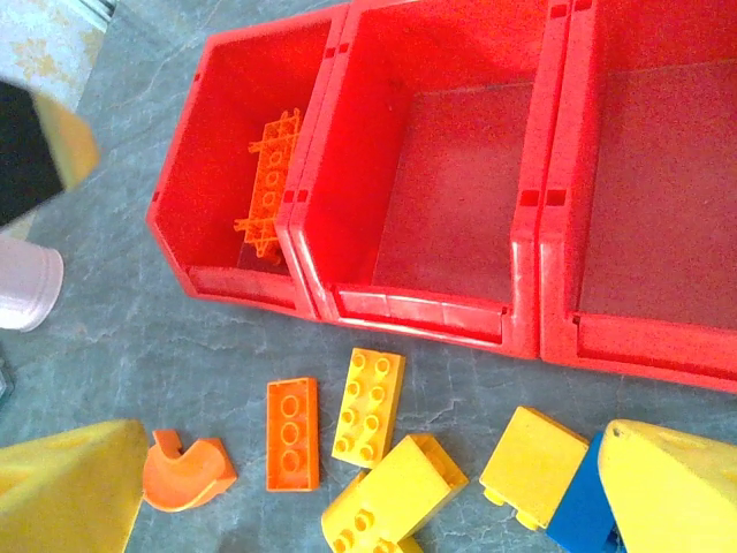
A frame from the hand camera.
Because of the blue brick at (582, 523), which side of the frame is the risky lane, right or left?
right
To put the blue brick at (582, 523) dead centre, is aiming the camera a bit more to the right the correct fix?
yes
